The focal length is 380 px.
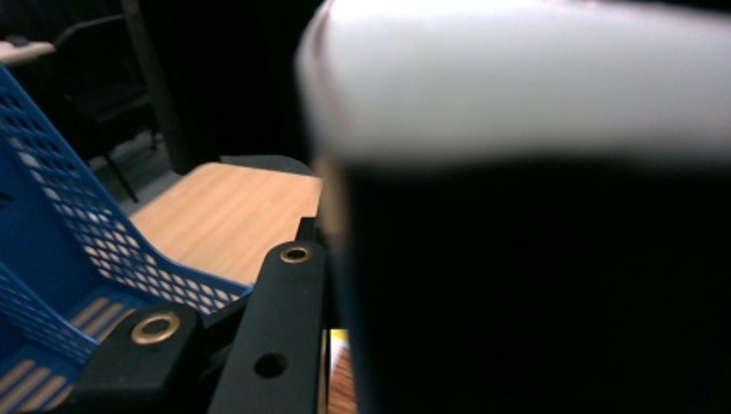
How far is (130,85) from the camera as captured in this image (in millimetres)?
1860

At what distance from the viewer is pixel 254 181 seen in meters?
0.604

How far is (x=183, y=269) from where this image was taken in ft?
1.077

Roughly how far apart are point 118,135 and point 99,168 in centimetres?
32.9

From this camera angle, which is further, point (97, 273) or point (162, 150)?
point (162, 150)

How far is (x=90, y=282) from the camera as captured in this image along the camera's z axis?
0.418 metres

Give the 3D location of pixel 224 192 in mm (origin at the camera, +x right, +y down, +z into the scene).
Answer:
(-221, -24, 587)

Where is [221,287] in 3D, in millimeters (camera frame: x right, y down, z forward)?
(-122, 67, 315)

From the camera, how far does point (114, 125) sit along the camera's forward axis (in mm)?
1624

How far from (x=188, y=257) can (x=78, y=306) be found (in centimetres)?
12.1

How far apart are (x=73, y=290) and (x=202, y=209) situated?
0.190 meters

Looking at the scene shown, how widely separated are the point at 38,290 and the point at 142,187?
181.2 centimetres

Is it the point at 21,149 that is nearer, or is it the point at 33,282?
the point at 21,149

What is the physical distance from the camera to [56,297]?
1.283 ft

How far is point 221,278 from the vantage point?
0.311m

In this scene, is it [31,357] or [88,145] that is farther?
[88,145]

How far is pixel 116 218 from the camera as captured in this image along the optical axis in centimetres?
32.1

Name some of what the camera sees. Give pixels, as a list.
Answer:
- held book (535, 214)
